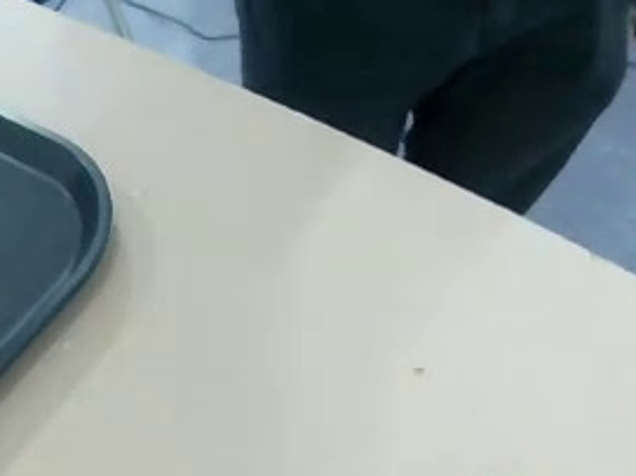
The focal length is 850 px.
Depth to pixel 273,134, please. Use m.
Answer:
0.401 m
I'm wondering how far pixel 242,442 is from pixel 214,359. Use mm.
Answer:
37 mm
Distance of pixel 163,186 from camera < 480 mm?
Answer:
yes
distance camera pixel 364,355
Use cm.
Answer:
31.7 cm
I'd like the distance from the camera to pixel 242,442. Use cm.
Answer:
28.9 cm
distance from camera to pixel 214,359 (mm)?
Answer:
312 mm
